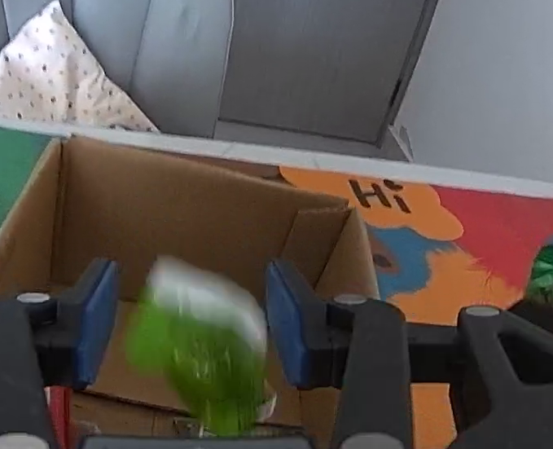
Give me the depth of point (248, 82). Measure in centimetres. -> 200.7
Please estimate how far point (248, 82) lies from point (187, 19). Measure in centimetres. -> 116.2
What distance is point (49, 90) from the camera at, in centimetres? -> 73.4
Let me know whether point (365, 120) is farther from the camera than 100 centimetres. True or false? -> True.
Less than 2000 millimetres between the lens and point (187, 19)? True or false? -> True.
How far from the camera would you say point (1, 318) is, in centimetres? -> 9.2
